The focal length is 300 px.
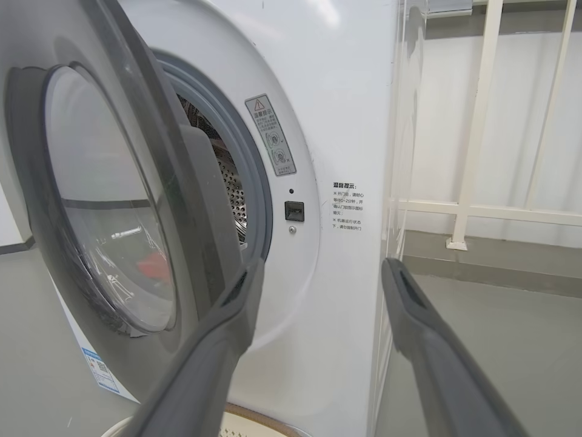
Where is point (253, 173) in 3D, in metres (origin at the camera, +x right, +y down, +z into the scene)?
(-0.041, -0.049, 0.336)

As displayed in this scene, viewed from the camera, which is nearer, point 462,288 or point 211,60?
point 211,60

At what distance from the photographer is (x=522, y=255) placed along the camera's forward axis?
103.4 centimetres

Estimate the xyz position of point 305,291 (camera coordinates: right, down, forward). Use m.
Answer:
(0.017, 0.085, 0.343)

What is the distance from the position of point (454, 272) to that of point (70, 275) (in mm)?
1102

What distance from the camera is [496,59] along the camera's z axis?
101.0cm

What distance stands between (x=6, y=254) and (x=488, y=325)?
207.2 cm

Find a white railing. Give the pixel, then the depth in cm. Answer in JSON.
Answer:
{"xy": [531, 213], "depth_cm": 99.6}

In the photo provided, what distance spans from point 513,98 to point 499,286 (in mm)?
672

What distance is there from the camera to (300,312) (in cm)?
34.9

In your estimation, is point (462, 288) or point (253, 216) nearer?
point (253, 216)

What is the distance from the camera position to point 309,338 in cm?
35.6

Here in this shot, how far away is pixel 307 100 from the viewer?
0.271 meters

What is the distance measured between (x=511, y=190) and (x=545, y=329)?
544mm

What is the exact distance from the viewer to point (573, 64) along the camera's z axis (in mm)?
913

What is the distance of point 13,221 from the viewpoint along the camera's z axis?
4.804 feet

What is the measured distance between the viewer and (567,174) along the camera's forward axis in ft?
3.217

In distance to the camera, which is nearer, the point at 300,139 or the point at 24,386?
the point at 300,139
